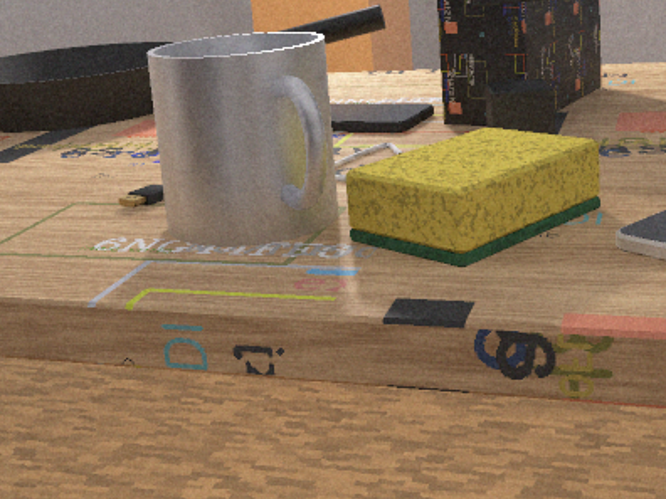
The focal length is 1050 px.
(1) Pixel (661, 157) farther than the sponge at (473, 194) by (inches)? Number only.
Solution: 6.4
(2) The pan at (84, 93) farther than the mug at (244, 138) by (inches)? Number only.
Solution: 13.1
(3) Pixel (258, 155) farther than pixel (480, 345) by (inches)? Number only.
Solution: 3.9
(4) Pixel (655, 162) farther than pixel (199, 105) by (inches)? Number only.
Solution: 4.4
(5) Which of these is closer to the viewer: pixel (323, 195) or pixel (592, 19)?
Solution: pixel (323, 195)
(6) If you measured straight from the mug at (244, 138) to pixel (323, 195) with a ruler, what would you get (inches)? Number only.
Solution: 2.2
